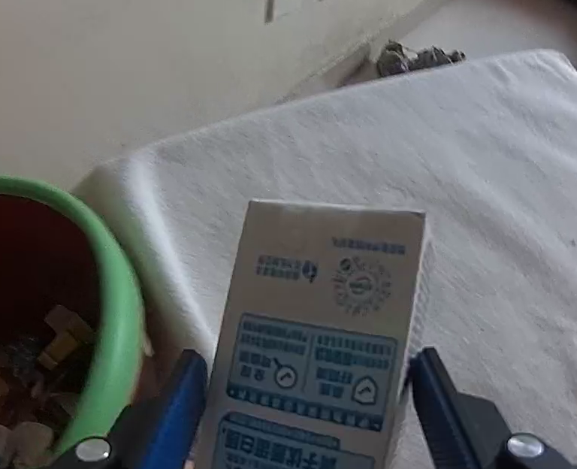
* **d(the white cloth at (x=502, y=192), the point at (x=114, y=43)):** 18.7 inches
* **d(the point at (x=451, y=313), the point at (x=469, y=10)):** 71.5 inches
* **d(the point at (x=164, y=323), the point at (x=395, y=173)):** 7.8 inches
